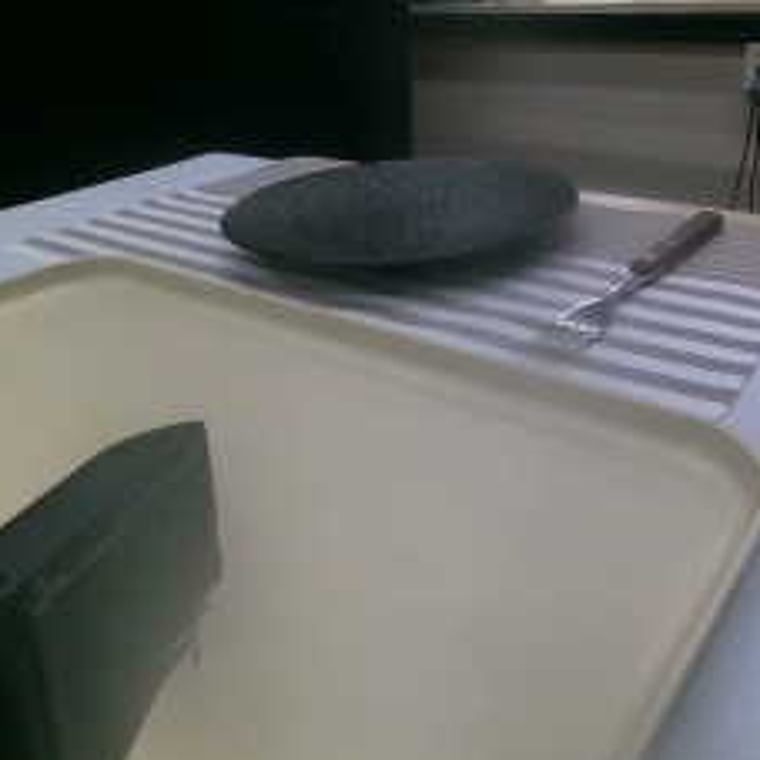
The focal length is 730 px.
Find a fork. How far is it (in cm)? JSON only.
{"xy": [587, 319], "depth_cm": 32.8}
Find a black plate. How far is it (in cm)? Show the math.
Pixel: (410, 212)
Edge pixels: (225, 214), (570, 214)
Apparent size = 570 - 225 = 345 px
Physical size: about 20.1 cm
Distance = focal length * physical size / apparent size = 730 * 20.1 / 345 = 42.5 cm
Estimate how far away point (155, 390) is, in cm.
28.7
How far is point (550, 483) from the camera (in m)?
0.224
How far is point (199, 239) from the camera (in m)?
0.455
